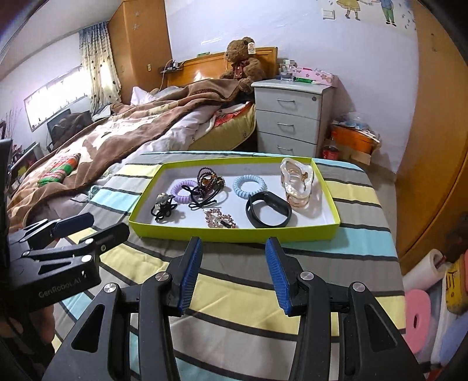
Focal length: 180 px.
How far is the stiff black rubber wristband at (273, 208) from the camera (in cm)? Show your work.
Actual size: about 6.2 cm
Edge pixels: (245, 210), (291, 208)
Size in pixels = sqrt((291 - 245)^2 + (210 - 208)^2) = 46 px
Depth = focal length * actual size / size in pixels = 180 * 6.2 / 46 = 24.3 cm
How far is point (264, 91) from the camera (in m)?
0.856
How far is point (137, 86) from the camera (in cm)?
158.6
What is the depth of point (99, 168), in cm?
53.2
